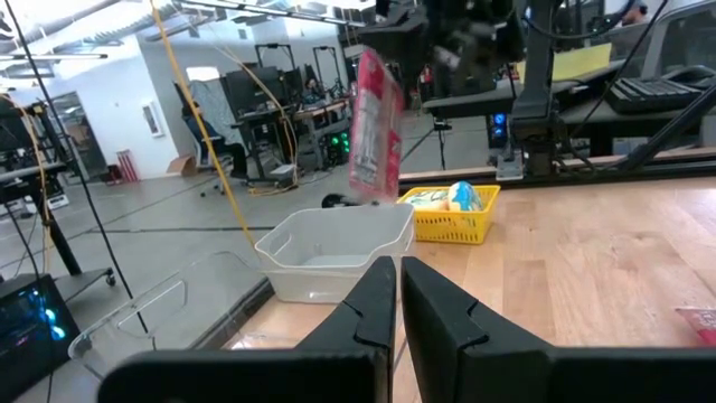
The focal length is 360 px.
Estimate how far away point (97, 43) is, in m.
5.044
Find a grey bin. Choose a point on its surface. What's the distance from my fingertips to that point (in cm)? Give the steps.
Where the fingertips would meet: at (394, 268), depth: about 11.0 cm
Grey bin: at (335, 252), depth: about 56.1 cm
Forward = object depth - fingertip depth = 56.1 - 11.0 = 45.1 cm
Right of the fingertips: about -5.0 cm
Down from the fingertips: about 5.4 cm
Straight-line distance = sqrt(forward^2 + right^2 + down^2) = sqrt(45.1^2 + (-5.0)^2 + 5.4^2) = 45.7 cm
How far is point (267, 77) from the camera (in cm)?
435.4
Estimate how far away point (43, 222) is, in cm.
279.2
